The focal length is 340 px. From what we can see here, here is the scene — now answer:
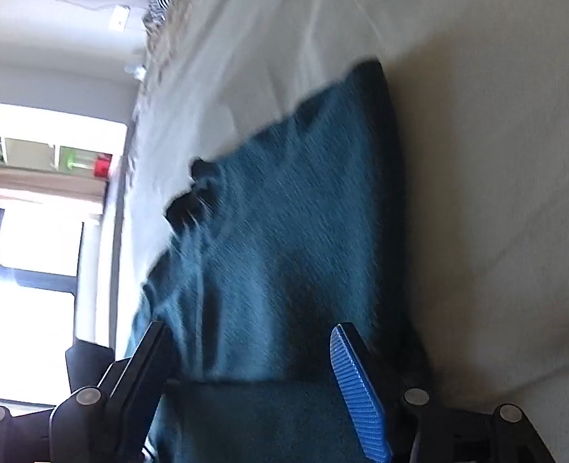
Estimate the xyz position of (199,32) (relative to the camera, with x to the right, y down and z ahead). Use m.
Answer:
(-0.134, -0.335, 0.483)

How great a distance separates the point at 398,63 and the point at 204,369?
0.912ft

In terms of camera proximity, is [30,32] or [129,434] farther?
[30,32]

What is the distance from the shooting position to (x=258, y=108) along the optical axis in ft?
0.857

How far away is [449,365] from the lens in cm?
11.0

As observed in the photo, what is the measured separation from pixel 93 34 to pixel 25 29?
0.476 meters

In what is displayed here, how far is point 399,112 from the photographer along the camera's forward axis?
14.5 cm

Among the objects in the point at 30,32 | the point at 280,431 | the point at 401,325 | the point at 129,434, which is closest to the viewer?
the point at 129,434

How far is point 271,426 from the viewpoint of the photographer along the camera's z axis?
0.196 m

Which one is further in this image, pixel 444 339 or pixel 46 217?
pixel 46 217

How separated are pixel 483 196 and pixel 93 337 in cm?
276.7

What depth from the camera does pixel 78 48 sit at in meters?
1.583

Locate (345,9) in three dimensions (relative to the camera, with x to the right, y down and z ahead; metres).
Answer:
(0.041, -0.137, 0.175)

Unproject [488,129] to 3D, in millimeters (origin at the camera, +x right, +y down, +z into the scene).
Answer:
(77, -39, 106)

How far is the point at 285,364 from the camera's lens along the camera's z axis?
183mm

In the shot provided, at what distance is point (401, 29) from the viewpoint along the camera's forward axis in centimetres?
14.0

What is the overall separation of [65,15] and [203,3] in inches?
63.81

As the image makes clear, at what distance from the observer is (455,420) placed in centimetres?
7.1

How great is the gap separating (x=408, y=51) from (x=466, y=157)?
63mm

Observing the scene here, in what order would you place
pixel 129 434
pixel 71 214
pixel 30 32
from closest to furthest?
pixel 129 434, pixel 30 32, pixel 71 214

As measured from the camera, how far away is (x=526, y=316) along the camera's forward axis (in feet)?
0.290

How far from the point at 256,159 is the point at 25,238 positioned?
288.1 cm

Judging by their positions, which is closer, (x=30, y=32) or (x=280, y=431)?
(x=280, y=431)
